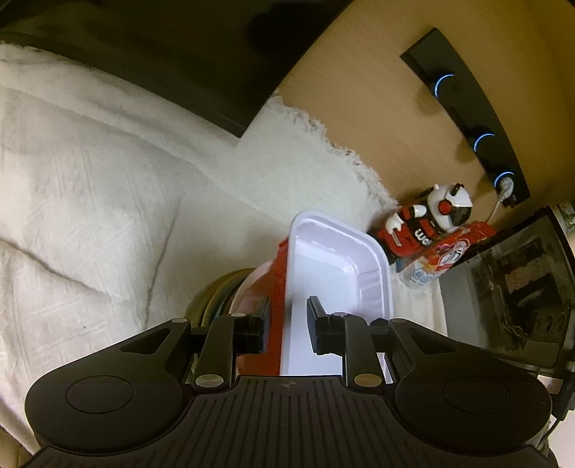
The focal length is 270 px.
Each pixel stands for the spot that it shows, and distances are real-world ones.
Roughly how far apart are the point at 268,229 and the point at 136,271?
0.210 meters

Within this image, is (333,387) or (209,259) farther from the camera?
(209,259)

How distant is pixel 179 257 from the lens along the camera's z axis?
0.282m

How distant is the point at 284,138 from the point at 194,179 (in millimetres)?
164

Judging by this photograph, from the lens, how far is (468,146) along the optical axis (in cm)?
43.3

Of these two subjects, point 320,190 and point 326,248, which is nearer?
point 326,248

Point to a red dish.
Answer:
(279, 288)

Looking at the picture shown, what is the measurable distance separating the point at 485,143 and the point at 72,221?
0.639 meters

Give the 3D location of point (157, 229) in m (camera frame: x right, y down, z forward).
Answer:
(-0.139, -0.009, 0.262)

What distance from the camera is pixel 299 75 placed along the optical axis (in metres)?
0.372

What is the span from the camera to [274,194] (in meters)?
0.416

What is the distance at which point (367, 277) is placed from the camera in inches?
8.87

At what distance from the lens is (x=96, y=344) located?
192 mm

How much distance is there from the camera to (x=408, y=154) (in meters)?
0.473

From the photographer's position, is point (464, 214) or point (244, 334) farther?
point (464, 214)

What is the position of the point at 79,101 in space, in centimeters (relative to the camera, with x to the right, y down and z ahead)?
(-25.2, -16.3, 21.9)

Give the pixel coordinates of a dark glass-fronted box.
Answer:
(510, 284)

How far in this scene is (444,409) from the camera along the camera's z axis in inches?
1.75

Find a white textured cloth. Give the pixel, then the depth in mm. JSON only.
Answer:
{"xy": [90, 202], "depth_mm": 221}

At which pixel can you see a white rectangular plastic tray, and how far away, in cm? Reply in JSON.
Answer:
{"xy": [334, 266], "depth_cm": 22.7}

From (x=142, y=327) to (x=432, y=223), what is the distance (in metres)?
0.486
